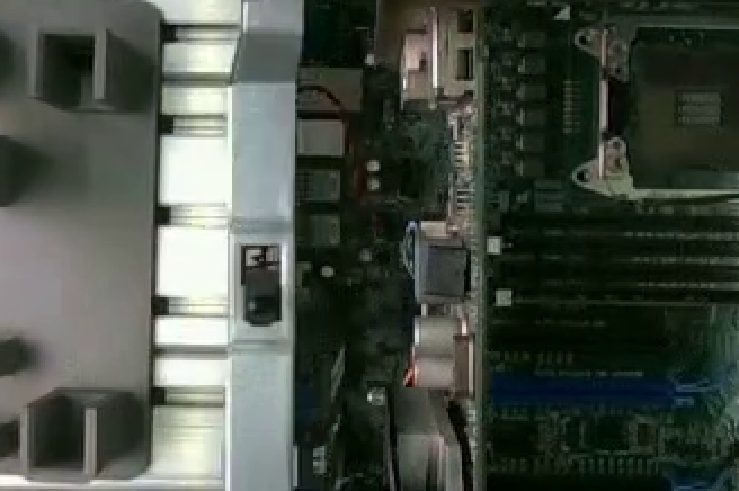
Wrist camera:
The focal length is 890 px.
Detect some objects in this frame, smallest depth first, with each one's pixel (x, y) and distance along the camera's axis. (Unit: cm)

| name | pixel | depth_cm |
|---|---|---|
| gray plastic block | [98, 68] | 34.2 |
| gray plastic block | [66, 435] | 36.4 |

